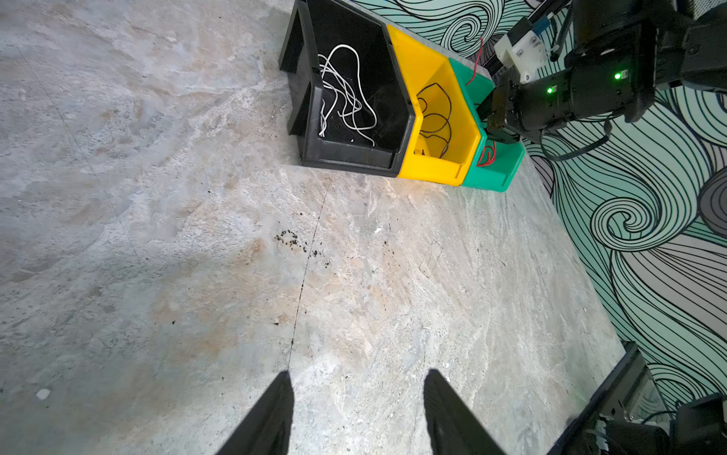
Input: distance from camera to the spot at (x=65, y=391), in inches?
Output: 5.6 inches
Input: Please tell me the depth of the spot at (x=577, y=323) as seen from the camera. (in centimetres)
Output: 46.1 centimetres
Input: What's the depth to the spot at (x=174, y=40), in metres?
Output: 0.258 metres
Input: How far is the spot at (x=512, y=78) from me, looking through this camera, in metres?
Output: 0.332 metres
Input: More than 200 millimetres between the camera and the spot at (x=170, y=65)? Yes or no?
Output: yes
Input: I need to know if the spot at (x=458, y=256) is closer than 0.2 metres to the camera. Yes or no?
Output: no
